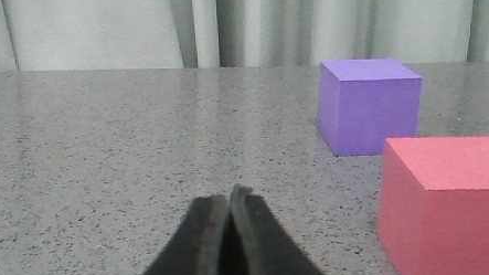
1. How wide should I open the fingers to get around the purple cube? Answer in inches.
3.1 inches
